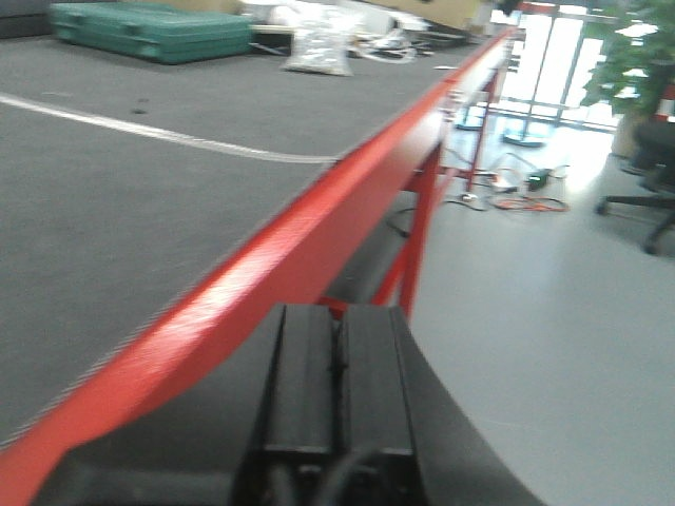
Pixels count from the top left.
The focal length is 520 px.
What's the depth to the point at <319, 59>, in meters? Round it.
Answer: 1.04 m.
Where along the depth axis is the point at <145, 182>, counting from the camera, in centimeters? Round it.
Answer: 48 cm.
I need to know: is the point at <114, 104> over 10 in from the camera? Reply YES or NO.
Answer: YES.
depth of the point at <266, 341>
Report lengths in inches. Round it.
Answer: 4 in.
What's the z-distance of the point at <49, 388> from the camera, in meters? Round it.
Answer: 0.24 m.
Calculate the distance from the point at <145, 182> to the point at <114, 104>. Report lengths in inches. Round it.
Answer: 12 in.
